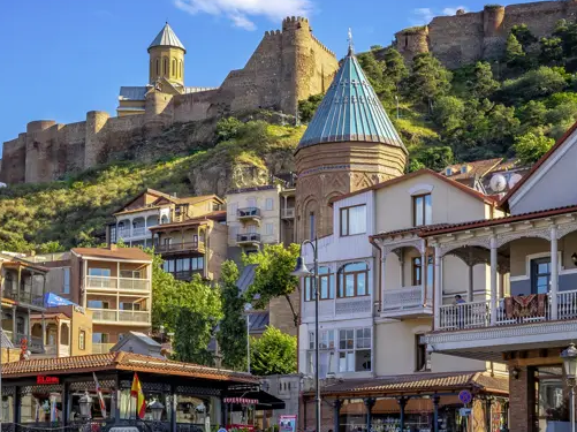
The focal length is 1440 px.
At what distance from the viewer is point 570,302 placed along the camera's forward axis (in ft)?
125

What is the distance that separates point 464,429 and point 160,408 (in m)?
11.8

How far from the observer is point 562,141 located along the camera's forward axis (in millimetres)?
40996

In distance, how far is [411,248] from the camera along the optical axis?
52800 millimetres

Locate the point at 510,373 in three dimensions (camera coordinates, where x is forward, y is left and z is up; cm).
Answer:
(4203, -645, -458)

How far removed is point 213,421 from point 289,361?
92.9 ft

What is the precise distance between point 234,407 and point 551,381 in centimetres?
1322

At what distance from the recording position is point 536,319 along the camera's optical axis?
127 feet

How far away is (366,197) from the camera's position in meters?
56.3

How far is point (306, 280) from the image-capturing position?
2341 inches

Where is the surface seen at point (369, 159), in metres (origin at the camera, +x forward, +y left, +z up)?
(74.34, -4.16, 2.91)

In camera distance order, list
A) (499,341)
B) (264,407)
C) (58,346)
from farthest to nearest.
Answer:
(58,346) > (264,407) > (499,341)

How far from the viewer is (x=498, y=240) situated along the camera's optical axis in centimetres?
4066

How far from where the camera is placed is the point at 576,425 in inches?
1528

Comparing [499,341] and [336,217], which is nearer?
[499,341]

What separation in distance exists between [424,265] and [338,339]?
6.94m

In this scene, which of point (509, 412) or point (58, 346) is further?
point (58, 346)

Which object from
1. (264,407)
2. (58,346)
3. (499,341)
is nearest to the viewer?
(499,341)

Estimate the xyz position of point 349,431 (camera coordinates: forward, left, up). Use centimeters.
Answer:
(5276, -222, -784)

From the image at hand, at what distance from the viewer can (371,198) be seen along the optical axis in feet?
184

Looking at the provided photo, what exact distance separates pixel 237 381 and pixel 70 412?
5.82 metres

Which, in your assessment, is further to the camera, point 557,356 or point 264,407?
point 264,407

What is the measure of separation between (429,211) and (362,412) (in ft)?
25.9
